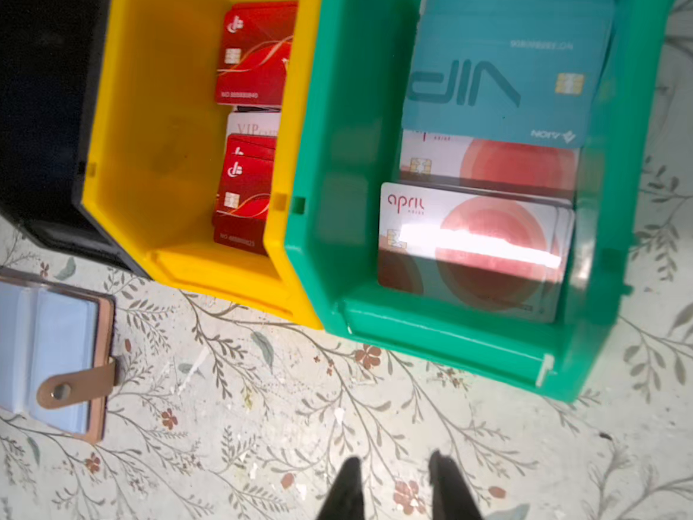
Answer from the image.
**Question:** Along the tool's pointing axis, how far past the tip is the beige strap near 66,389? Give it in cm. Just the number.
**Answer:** 13.7

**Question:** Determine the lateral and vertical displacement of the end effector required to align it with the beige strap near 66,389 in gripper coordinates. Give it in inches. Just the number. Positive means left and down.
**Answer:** 8.9, 4.2

